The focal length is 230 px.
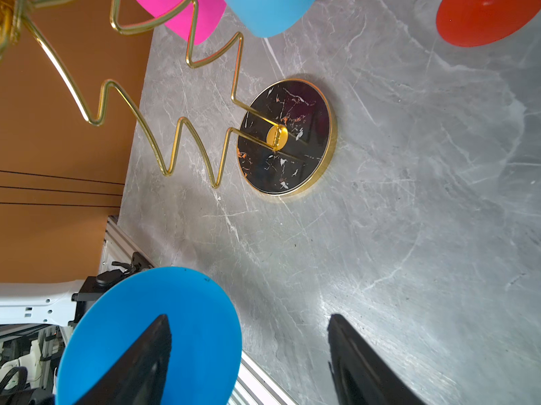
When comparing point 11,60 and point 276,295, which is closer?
point 276,295

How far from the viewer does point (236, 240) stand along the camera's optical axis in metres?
0.39

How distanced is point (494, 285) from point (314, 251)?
0.16 meters

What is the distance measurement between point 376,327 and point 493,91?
9.59 inches

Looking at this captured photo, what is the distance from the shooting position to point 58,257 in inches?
23.86

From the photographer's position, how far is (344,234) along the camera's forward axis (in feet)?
0.95

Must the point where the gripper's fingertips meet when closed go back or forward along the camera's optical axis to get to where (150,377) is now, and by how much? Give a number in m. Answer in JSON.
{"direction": "back", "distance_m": 0.019}

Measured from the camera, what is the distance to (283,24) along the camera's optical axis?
0.18 m

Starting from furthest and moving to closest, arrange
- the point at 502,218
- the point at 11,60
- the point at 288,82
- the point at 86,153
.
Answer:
the point at 86,153, the point at 11,60, the point at 288,82, the point at 502,218

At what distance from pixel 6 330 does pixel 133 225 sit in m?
0.41

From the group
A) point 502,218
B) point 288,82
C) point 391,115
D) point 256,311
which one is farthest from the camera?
point 256,311

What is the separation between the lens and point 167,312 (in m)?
0.13

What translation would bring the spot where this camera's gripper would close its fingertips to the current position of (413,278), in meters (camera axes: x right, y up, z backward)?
(0.156, -0.026, -0.157)

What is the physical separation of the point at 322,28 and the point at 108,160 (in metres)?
0.66

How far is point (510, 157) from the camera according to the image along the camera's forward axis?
8.58 inches

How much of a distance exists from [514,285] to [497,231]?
42 mm

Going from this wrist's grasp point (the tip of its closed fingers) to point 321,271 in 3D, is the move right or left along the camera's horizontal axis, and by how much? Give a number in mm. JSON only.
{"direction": "right", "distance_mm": 74}

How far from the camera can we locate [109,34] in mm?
557

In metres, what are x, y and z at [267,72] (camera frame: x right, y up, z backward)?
(-0.006, 0.198, -0.365)

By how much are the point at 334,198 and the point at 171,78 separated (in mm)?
478

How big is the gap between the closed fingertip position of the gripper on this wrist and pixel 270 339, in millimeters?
282

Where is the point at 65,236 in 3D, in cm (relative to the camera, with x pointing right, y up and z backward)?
(-59.3, -9.3, -60.7)

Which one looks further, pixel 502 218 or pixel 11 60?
pixel 11 60

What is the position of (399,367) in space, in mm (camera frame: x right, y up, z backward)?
(132, -160, -255)

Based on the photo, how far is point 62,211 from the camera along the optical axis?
583 mm

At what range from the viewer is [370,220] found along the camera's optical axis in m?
0.28
